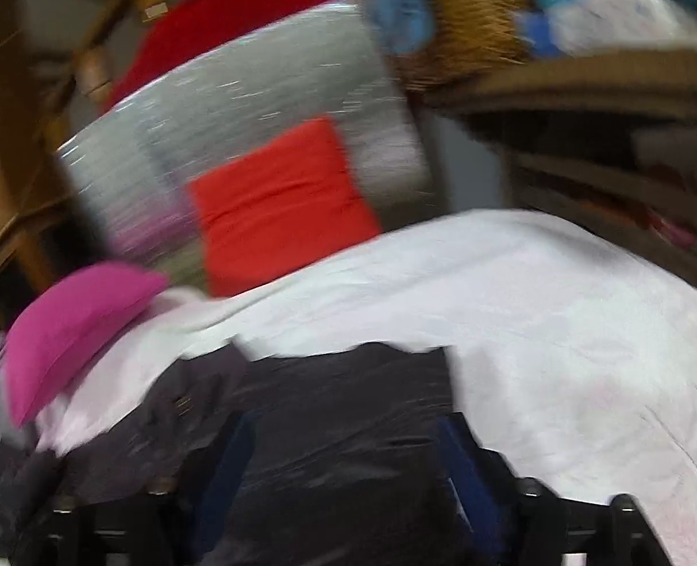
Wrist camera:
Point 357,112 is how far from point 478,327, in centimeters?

71.0 cm.

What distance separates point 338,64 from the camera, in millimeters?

777 mm.

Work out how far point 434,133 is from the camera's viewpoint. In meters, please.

0.899 m.

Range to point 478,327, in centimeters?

33.3 cm.

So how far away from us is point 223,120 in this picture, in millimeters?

823 mm.

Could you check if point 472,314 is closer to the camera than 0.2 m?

No.

